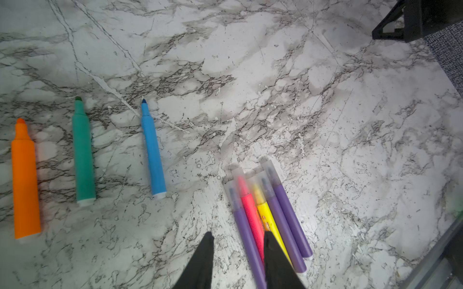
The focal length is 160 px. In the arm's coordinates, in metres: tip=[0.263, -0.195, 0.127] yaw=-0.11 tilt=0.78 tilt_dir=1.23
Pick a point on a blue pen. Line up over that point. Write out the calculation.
Blue pen: at (153, 150)
Where the gripper would land: (215, 216)
Error right in the picture ≈ -0.081 m
Error up in the picture ≈ 0.074 m
Picture right, in the arm's axes = (cos(yaw), sin(yaw)) = (cos(-0.11), sin(-0.11)) = (0.994, -0.110)
Picture up, in the arm's axes = (-sin(yaw), cos(yaw)) = (0.110, 0.994)
Move = error right × picture right + error up × picture up = -0.081 × (0.994, -0.110) + 0.074 × (0.110, 0.994) = (-0.072, 0.082) m
Target = tip + move = (0.263, -0.195) + (-0.072, 0.082) = (0.191, -0.113) m
Length of the move = √((-0.072)² + 0.082²) = 0.109 m
Lined up to begin with (within 0.02 m)? 0.109 ≥ 0.02, so no
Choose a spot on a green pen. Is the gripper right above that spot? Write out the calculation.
Green pen: at (83, 155)
Where the gripper would land: (215, 216)
Error right in the picture ≈ -0.151 m
Error up in the picture ≈ 0.064 m
Picture right, in the arm's axes = (cos(yaw), sin(yaw)) = (cos(-0.11), sin(-0.11)) = (0.994, -0.110)
Picture up, in the arm's axes = (-sin(yaw), cos(yaw)) = (0.110, 0.994)
Move = error right × picture right + error up × picture up = -0.151 × (0.994, -0.110) + 0.064 × (0.110, 0.994) = (-0.143, 0.080) m
Target = tip + move = (0.263, -0.195) + (-0.143, 0.080) = (0.120, -0.115) m
Length of the move = √((-0.143)² + 0.080²) = 0.164 m
Lined up (within 0.02 m)? 0.164 ≥ 0.02, so no
